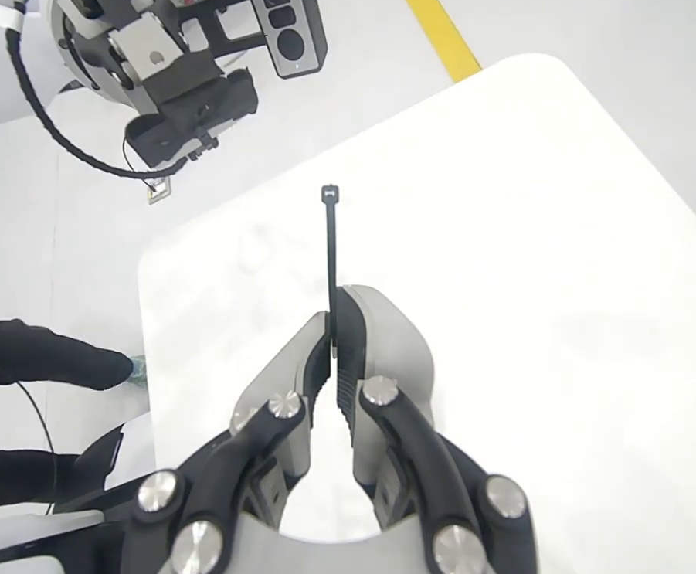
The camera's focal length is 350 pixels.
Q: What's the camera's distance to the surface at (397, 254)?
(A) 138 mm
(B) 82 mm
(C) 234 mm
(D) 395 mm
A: (D) 395 mm
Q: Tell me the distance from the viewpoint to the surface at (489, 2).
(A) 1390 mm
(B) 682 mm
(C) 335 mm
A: (A) 1390 mm
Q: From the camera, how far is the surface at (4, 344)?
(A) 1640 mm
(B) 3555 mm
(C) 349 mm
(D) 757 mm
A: (D) 757 mm
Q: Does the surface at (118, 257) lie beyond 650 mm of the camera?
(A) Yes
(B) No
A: (A) Yes
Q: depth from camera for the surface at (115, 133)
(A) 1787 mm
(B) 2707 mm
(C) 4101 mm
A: (A) 1787 mm
